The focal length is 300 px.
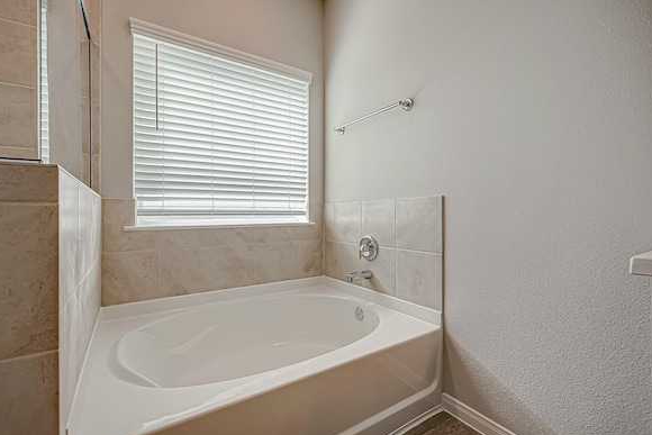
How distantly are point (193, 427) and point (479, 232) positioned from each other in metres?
1.32

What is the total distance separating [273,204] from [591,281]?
1.76 meters

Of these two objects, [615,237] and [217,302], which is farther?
[217,302]

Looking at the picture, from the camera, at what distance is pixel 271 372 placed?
3.56ft

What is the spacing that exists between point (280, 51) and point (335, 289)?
5.84 ft

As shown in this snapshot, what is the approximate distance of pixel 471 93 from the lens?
1418 mm

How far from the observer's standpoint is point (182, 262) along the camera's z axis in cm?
180

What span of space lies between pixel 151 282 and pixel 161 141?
84 centimetres

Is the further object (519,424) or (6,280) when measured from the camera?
(519,424)

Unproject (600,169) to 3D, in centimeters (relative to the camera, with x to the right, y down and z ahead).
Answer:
(92, -16, 104)

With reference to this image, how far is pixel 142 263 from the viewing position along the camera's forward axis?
169 cm

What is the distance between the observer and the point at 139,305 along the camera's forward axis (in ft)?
5.47

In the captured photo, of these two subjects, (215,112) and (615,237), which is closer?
(615,237)

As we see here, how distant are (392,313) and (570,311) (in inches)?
32.7

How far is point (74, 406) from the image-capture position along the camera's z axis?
0.84 metres

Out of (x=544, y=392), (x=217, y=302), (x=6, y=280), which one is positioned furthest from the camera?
(x=217, y=302)

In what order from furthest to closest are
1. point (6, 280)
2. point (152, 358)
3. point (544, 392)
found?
point (152, 358)
point (544, 392)
point (6, 280)

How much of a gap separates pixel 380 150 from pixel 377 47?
0.65 meters

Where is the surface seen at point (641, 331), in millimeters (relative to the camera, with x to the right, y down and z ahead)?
(969, 350, 955)

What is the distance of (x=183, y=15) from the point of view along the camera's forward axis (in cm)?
180

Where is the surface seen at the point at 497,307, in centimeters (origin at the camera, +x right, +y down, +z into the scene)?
(74, 39, 133)

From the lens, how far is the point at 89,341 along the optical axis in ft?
3.98

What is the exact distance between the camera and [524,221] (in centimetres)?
124
